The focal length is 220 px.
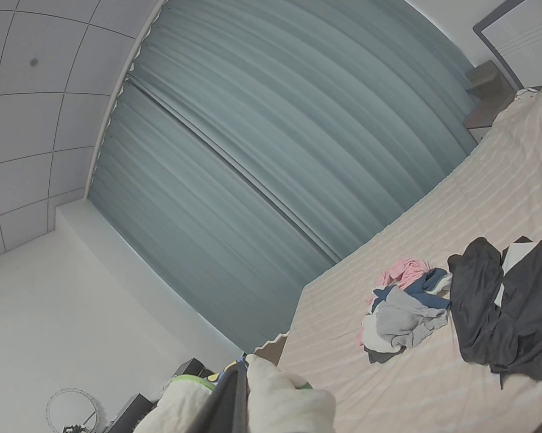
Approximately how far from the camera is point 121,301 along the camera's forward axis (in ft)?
6.362

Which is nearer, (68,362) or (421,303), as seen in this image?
(421,303)

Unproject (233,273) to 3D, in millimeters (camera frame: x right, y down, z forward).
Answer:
(-349, 528, 1993)

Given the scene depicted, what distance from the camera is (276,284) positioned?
1.901 meters

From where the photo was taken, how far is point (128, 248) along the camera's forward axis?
7.320 ft

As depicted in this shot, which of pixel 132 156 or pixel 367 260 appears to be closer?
pixel 367 260

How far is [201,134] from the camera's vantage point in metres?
1.674

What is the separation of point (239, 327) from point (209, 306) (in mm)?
398

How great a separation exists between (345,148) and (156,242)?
6.547ft

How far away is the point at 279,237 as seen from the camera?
1770 mm

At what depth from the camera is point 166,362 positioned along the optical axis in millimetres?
1862

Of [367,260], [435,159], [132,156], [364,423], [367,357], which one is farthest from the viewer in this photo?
[132,156]

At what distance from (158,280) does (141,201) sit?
36.40 inches

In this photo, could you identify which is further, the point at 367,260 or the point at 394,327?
the point at 367,260

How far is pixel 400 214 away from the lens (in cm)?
146.3

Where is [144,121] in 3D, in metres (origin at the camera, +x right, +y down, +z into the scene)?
(-1.134, -0.917, 1.786)

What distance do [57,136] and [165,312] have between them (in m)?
2.098

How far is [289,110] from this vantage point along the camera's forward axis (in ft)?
4.864

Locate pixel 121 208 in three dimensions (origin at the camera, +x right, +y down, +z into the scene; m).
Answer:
(-1.671, -0.136, 2.158)

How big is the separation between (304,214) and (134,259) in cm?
196.3

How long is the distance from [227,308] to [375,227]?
5.308ft

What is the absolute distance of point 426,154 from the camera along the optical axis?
1.311 meters

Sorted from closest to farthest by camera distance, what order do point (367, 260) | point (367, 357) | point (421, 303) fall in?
1. point (421, 303)
2. point (367, 357)
3. point (367, 260)
